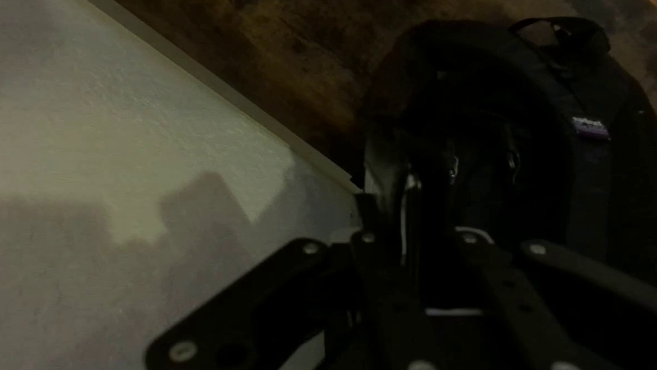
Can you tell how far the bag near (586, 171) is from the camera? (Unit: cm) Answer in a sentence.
The image puts the bag near (586, 171) at a depth of 28.1cm.
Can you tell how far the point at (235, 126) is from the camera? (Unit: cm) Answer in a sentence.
The image puts the point at (235, 126) at a depth of 47.7cm.
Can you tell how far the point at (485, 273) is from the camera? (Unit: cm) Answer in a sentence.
The image puts the point at (485, 273) at a depth of 10.2cm.
